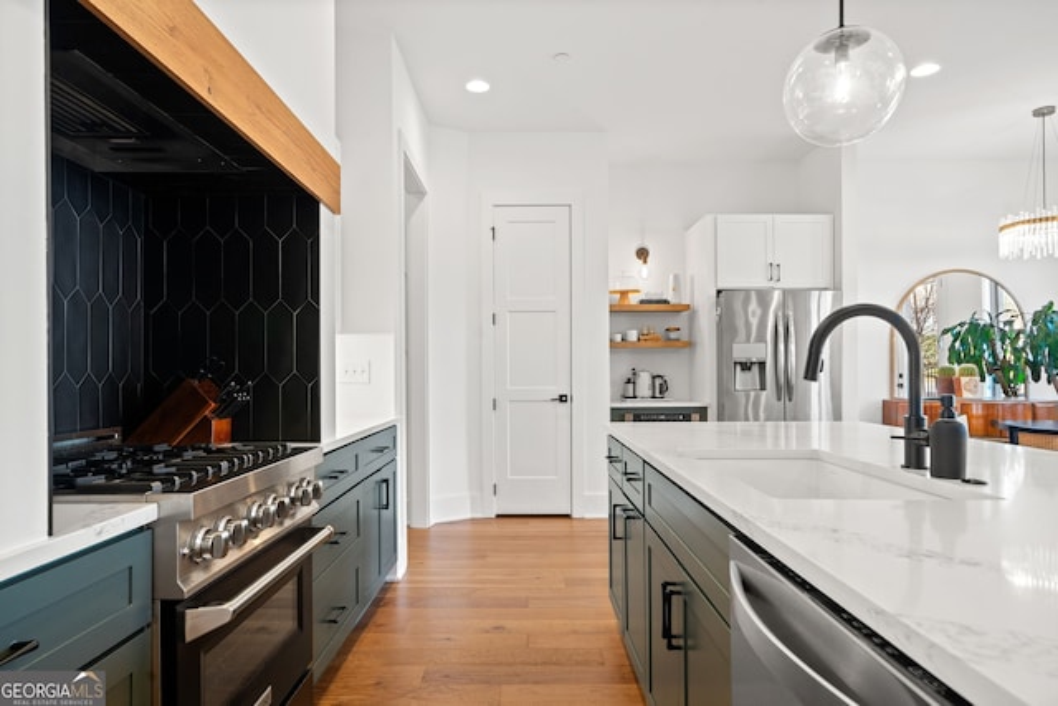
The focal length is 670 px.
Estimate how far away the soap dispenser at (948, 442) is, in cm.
128.5
